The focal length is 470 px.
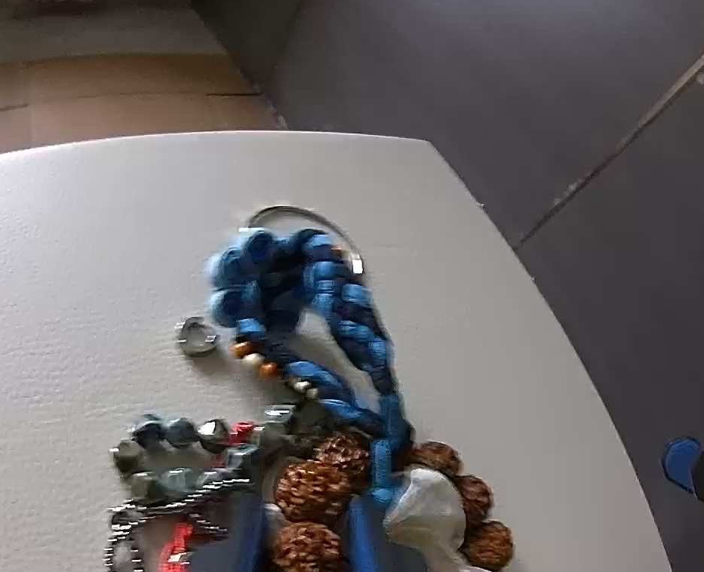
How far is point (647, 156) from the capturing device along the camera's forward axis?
476 mm

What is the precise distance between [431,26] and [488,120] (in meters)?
0.21

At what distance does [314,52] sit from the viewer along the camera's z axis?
0.93 meters

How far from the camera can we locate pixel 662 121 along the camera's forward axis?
1.480ft

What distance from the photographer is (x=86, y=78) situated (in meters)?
0.91

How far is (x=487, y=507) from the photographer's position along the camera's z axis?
13.7 cm

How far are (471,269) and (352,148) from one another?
9.2cm

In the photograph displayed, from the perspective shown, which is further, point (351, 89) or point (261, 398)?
point (351, 89)

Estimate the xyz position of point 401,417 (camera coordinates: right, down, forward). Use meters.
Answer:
(0.014, 0.036, 0.124)

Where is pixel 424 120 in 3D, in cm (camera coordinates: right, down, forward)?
(12.4, -28.2, 74.4)

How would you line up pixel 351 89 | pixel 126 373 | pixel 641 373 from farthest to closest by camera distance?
pixel 351 89, pixel 641 373, pixel 126 373

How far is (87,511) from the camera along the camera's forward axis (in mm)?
95

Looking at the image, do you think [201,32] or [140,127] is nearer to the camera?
[140,127]

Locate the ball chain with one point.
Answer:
(121, 519)

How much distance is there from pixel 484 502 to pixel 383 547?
0.06 metres

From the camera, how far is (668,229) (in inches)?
18.45

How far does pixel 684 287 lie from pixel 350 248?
18.83 inches

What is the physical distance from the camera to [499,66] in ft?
2.02

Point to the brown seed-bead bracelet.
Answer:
(308, 490)
